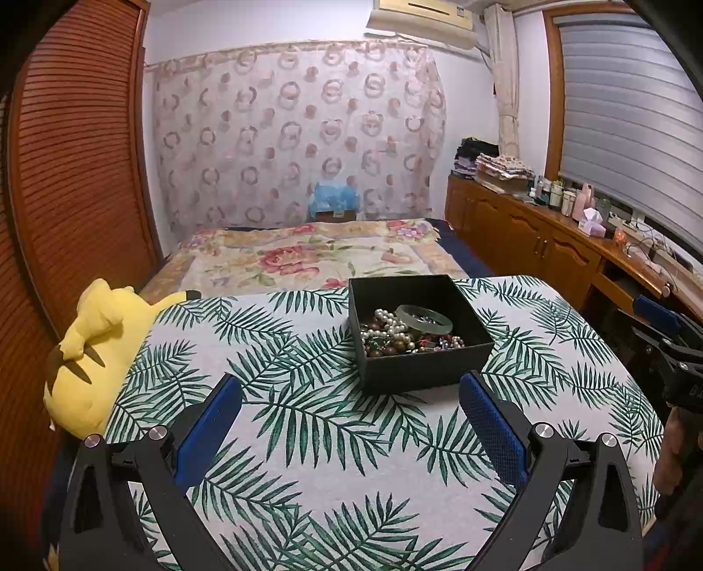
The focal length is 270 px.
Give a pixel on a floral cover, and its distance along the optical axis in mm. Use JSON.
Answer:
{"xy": [308, 259], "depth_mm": 1126}

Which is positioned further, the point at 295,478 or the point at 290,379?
the point at 290,379

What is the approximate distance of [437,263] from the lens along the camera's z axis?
1.122 meters

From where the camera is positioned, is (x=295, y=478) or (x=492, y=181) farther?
(x=492, y=181)

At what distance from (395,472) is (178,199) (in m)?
2.317

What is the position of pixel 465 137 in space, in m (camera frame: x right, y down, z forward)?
(0.976, -1.370, 1.848)

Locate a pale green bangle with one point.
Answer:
(424, 319)

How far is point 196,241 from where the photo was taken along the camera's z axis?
3.953 ft

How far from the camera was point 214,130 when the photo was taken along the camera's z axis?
1528 mm

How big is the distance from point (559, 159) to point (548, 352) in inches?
74.59

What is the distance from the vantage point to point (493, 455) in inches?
2.87

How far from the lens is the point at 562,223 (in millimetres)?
1059

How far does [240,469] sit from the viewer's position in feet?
0.587

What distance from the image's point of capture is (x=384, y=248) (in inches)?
48.37

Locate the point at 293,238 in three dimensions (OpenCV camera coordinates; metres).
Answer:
(-0.287, -0.302, 1.311)

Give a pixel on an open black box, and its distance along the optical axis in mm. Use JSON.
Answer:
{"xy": [424, 371], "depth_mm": 235}

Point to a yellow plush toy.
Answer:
(88, 360)

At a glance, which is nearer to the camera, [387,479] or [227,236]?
[387,479]

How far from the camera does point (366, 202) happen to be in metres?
2.076

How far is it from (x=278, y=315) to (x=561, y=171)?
2078 millimetres

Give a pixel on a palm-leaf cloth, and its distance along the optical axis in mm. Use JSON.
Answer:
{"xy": [308, 417], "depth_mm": 229}

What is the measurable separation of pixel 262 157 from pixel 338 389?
1983 millimetres
